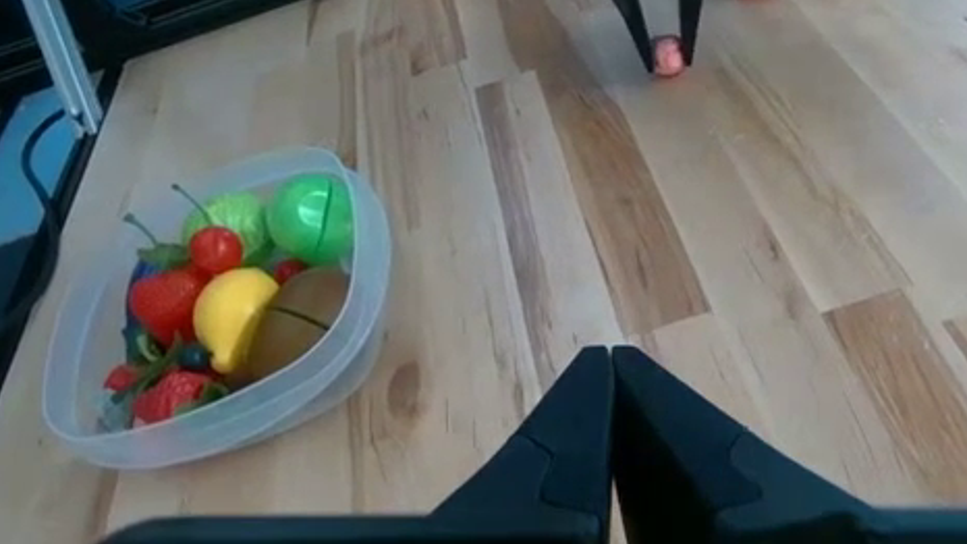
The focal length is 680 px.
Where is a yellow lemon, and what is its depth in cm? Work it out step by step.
Position in the image: (233, 300)
Edge pixels: (209, 351), (249, 268)
Size in the image = sqrt((249 - 209)^2 + (351 - 268)^2) = 92 px
Physical size: about 4.3 cm
Depth = focal length * physical size / size in the image = 680 * 4.3 / 92 = 31.8 cm
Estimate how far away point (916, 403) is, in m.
0.27
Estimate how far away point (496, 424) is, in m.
0.31
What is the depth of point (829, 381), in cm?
28.7
